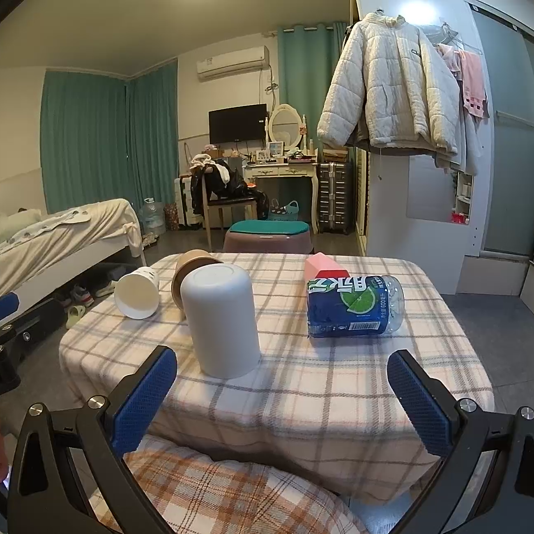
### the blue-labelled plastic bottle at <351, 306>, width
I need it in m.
0.068 meters

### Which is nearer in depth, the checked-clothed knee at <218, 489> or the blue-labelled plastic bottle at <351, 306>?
the checked-clothed knee

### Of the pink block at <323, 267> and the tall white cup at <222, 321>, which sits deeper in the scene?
the pink block

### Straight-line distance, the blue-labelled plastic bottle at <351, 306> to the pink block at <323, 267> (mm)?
85 millimeters

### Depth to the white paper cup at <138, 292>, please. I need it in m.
0.327 meters

